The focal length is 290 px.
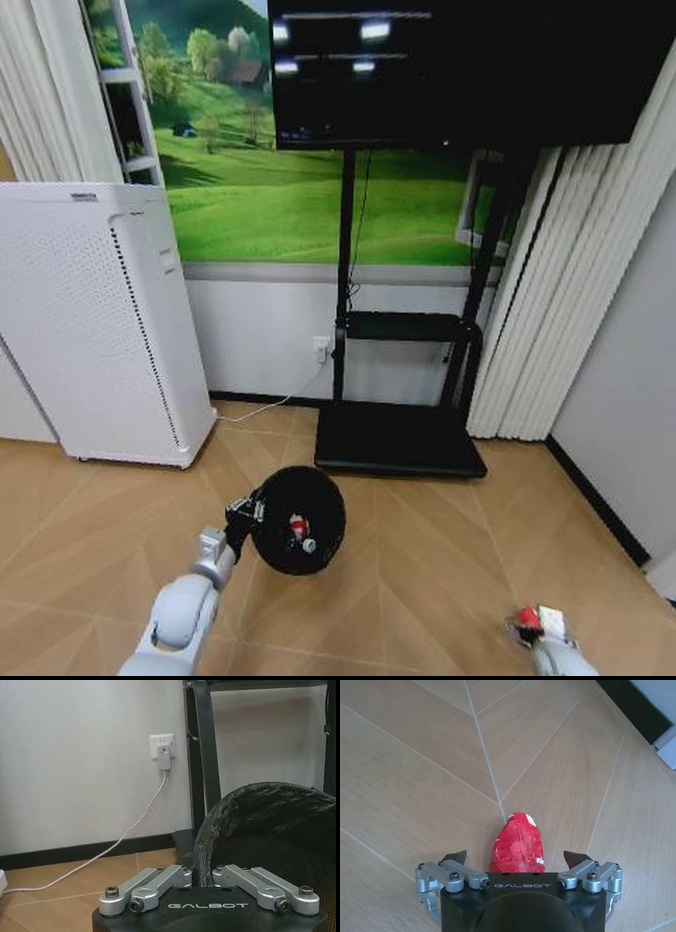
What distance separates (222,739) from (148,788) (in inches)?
12.64

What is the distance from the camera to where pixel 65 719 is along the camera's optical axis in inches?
37.42

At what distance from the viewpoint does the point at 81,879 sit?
37.88 inches

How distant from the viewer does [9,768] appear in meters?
0.973

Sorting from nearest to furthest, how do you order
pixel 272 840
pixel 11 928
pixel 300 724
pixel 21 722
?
pixel 272 840 < pixel 11 928 < pixel 21 722 < pixel 300 724

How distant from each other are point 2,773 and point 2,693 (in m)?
0.251

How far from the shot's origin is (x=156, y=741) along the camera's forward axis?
1001 millimetres

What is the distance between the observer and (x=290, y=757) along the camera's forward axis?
3.563ft

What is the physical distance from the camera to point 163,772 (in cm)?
104.1

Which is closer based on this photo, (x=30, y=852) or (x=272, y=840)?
(x=272, y=840)

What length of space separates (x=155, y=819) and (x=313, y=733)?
686mm

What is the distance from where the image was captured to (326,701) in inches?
37.79

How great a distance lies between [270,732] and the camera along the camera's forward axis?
3.438 feet

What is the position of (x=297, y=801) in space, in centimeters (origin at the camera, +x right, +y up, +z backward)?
(12.3, 0.4, -26.8)

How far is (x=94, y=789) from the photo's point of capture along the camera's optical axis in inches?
40.51

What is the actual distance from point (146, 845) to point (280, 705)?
2.352ft

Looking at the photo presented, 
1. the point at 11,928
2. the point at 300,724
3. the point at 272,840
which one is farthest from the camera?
the point at 300,724

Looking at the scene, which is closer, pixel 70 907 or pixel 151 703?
pixel 70 907

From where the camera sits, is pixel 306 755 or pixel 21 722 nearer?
pixel 21 722

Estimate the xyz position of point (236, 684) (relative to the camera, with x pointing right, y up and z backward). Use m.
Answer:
(0.184, 0.328, -0.762)

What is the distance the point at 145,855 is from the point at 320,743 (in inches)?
31.55

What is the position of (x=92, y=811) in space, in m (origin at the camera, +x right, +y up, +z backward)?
(-0.268, -0.020, -1.050)

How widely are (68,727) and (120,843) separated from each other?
0.443 metres
